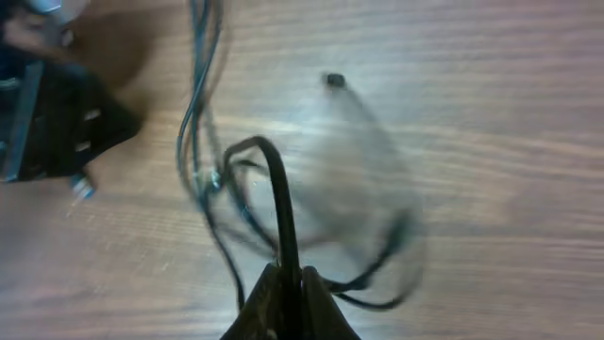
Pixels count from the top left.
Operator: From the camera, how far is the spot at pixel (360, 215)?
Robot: The spot at pixel (360, 215) has a depth from the camera of 9.7 inches.
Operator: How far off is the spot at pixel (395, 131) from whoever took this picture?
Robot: Measured from the camera, the spot at pixel (395, 131) is 9.4 inches away.
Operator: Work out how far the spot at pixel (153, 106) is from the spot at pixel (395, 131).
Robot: Going straight from the spot at pixel (153, 106) to the spot at pixel (395, 131) covers 7.9 inches.
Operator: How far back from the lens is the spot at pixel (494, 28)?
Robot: Relative to the camera, the spot at pixel (494, 28) sits at a depth of 8.9 inches.
